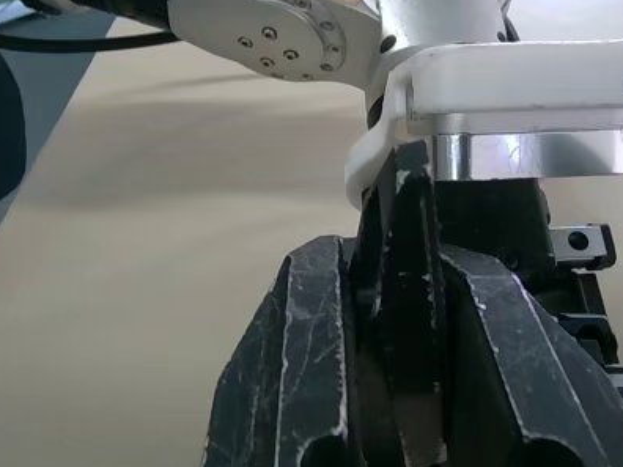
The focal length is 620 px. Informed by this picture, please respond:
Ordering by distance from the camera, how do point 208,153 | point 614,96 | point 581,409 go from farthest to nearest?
point 208,153 → point 614,96 → point 581,409

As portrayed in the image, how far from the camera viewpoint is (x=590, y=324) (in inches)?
4.91

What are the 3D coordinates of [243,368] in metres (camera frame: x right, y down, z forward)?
(-0.007, 0.014, 0.068)

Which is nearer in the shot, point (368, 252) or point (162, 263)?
point (368, 252)

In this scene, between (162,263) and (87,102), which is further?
(87,102)

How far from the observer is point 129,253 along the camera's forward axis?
235 millimetres

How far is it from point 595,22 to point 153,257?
10.58 inches

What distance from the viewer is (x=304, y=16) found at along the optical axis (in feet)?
0.667

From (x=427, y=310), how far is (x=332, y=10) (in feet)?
0.496

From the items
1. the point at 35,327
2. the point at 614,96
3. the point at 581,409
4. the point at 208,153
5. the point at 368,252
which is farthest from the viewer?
the point at 208,153

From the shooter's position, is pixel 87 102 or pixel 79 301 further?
pixel 87 102

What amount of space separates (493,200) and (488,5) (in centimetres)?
7.3

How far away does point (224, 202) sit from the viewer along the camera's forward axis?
251 millimetres

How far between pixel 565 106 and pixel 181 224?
16.8 cm

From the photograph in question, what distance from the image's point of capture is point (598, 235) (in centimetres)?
16.2

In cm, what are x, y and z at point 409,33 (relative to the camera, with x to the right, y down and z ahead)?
(3.1, -6.2, 18.5)

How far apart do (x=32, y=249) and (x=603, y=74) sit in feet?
0.689

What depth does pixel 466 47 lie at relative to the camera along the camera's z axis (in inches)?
4.26

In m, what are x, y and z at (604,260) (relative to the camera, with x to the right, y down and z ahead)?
(0.079, 0.007, 0.161)

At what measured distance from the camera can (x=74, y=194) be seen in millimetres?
261

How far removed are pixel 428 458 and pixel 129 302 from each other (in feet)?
0.517

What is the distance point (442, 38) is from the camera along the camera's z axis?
0.596ft

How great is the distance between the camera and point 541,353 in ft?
0.217
